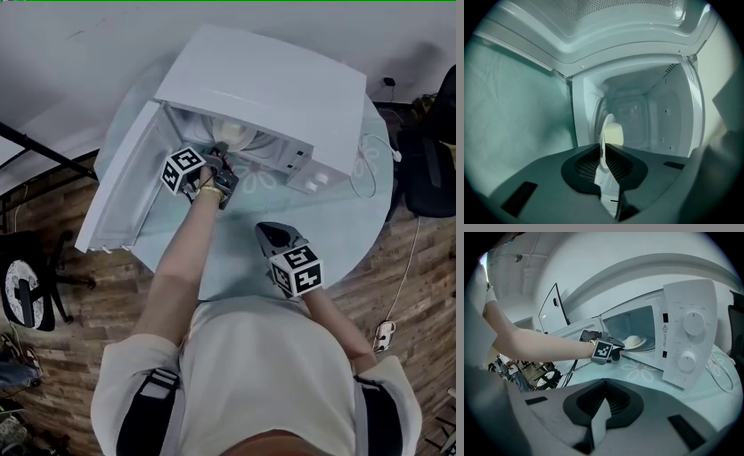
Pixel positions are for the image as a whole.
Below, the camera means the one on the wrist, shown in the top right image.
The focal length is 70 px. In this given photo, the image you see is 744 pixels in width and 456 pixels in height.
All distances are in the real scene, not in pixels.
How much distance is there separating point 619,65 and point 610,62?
14mm

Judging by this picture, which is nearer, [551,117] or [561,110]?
[551,117]

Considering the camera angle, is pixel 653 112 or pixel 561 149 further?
pixel 653 112

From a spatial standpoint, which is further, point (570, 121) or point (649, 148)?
point (649, 148)

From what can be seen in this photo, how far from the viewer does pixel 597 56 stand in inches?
2.91

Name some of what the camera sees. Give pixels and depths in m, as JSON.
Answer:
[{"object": "dish", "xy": [612, 133], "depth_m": 0.146}]

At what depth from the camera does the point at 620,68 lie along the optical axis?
0.096 meters

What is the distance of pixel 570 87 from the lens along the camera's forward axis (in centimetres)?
13.9

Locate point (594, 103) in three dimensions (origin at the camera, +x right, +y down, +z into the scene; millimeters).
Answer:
(-20, -18, 138)

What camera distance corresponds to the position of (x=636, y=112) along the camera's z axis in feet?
1.008

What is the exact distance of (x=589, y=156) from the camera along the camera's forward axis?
7.6cm

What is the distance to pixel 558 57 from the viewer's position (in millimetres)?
63

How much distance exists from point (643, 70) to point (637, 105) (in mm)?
230

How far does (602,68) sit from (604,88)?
85 mm

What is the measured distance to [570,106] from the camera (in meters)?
0.138

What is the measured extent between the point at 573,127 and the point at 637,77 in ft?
0.605

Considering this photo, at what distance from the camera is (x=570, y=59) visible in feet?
0.237

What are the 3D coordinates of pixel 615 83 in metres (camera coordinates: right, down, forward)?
(0.033, -0.079, 0.173)
